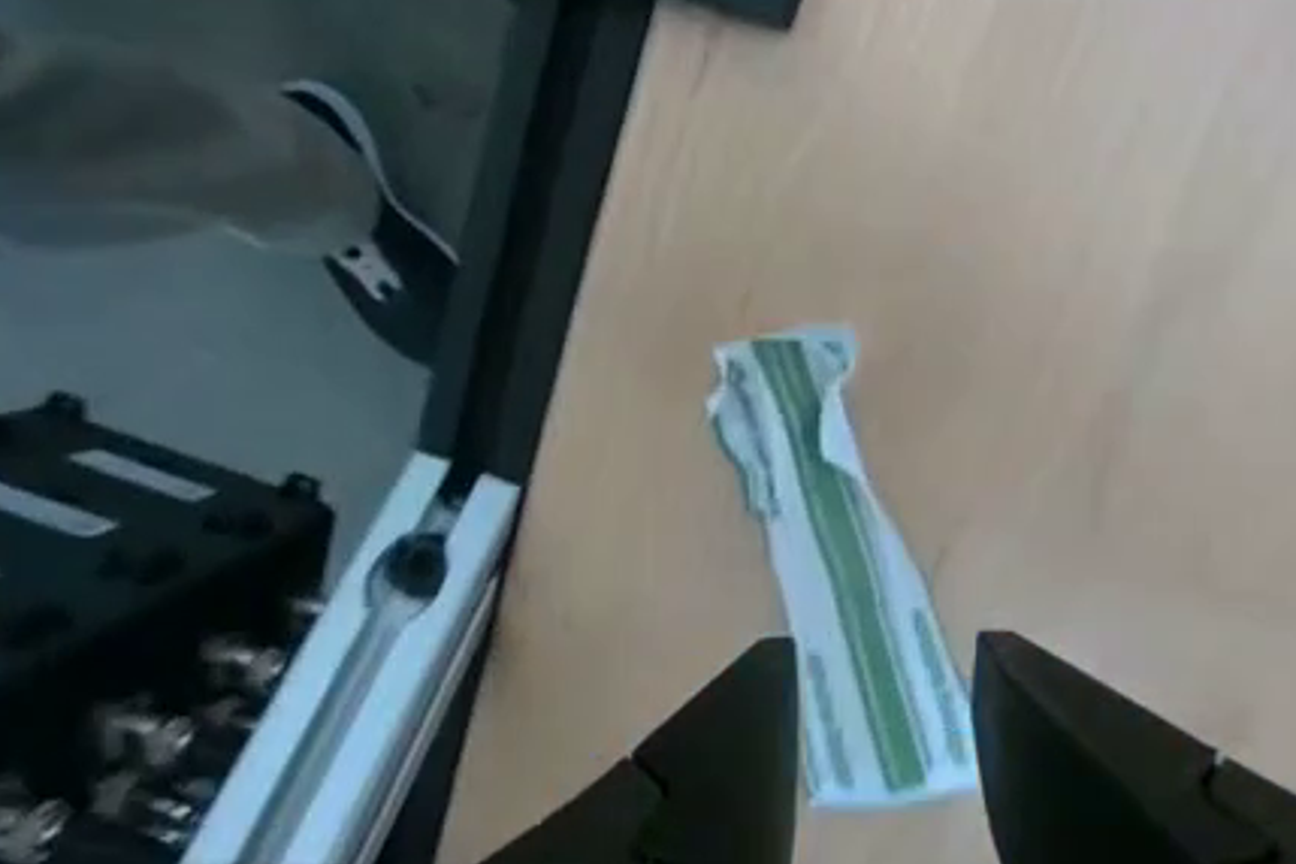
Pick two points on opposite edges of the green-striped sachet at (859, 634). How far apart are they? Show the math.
Physical size: about 8.0 cm
Edge pixels: (780, 334), (904, 801)
Apparent size = sqrt((904 - 780)^2 + (801 - 334)^2) = 483 px
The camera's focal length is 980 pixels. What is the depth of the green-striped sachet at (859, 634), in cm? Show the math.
Depth = focal length * physical size / apparent size = 980 * 8.0 / 483 = 16.2 cm
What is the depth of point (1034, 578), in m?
0.152
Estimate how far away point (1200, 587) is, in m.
0.150
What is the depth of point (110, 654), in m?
0.234
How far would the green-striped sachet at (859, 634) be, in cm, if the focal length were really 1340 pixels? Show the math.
Depth = focal length * physical size / apparent size = 1340 * 8.0 / 483 = 22.2 cm
